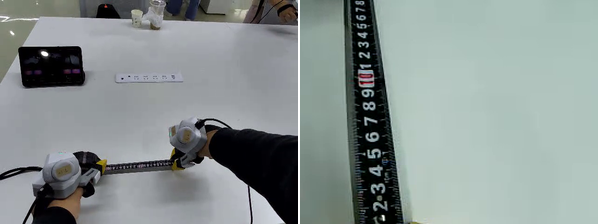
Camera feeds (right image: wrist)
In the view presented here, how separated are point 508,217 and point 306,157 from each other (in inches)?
5.34

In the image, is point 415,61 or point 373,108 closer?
point 373,108

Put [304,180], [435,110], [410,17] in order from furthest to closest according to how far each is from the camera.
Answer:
[410,17]
[435,110]
[304,180]

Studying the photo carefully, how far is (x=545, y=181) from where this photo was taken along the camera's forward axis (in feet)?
0.504

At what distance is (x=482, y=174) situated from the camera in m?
0.146

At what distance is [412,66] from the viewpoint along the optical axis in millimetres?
167

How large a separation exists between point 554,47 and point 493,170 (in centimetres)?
14.0

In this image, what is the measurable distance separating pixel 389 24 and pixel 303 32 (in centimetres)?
7.6

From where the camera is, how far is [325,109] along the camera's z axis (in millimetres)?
138

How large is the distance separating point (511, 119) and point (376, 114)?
0.313ft

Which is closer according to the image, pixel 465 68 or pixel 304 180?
pixel 304 180

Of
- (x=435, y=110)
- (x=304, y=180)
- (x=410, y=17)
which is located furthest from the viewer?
(x=410, y=17)

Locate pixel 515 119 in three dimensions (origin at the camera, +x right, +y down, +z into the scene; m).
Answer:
(0.050, 0.006, 0.167)

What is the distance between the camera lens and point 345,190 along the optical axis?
121mm

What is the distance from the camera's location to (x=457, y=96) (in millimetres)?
164

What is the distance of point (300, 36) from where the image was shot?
15.7 centimetres

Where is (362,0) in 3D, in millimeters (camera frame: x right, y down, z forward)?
(-68, -95, 169)

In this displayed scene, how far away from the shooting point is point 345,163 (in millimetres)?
127

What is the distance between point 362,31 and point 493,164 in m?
0.131

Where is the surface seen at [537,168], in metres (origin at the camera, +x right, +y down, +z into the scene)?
(0.066, 0.040, 0.156)

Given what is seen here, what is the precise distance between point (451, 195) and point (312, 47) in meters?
0.151

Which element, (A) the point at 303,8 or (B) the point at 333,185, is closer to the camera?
(B) the point at 333,185

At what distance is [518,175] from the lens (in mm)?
151
